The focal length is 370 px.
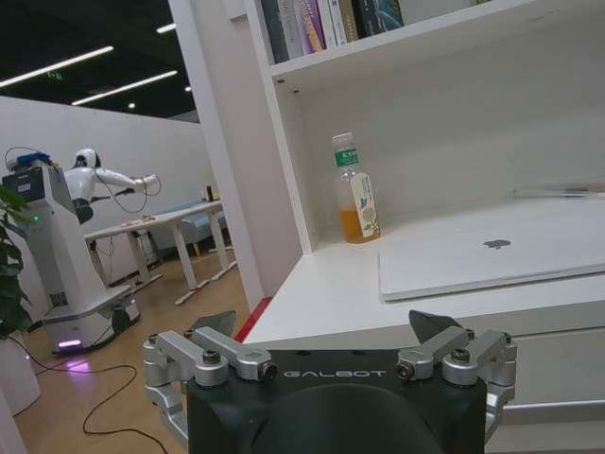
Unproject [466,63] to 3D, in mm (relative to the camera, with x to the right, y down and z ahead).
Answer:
(342, -357, 779)

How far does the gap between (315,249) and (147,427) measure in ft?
4.179

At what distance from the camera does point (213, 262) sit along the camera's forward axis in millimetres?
4227

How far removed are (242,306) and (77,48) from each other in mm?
5305

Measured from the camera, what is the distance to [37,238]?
2350 millimetres

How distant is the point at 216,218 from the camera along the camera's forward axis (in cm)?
369.9

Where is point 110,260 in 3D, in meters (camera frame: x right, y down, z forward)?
(-2.056, 0.290, 3.934)

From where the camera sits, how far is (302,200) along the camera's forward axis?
27.03 inches

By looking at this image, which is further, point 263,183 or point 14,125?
point 14,125

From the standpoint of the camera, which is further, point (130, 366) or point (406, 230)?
point (130, 366)

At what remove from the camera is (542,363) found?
0.331 m

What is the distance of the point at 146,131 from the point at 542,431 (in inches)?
218.02

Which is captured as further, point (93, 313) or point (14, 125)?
point (14, 125)

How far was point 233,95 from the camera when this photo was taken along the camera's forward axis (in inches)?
34.80

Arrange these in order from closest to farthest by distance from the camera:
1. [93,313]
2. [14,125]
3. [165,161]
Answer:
[93,313] → [14,125] → [165,161]

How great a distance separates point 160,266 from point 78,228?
2192mm

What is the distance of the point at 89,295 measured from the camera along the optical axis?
2.467 m

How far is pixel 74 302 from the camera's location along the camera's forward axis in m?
2.409

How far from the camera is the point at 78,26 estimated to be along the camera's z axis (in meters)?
4.812

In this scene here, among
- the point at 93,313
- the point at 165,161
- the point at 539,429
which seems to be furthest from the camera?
the point at 165,161

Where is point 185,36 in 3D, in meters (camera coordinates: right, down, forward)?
(-0.278, -0.462, 0.869)

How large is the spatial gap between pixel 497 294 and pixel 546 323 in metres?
0.049

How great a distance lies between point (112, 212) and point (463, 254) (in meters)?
4.329
